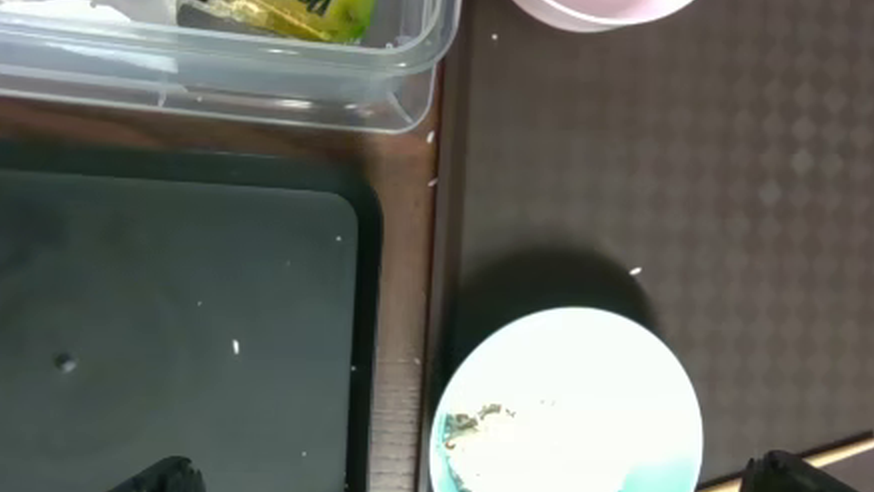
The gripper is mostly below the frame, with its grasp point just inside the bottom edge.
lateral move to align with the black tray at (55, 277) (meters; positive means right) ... -0.18
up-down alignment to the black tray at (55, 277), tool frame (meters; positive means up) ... -0.06
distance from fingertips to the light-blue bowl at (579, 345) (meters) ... 0.22
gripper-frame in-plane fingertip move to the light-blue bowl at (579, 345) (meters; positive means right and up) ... 0.05, -0.10
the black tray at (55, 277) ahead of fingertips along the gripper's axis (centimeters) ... 18
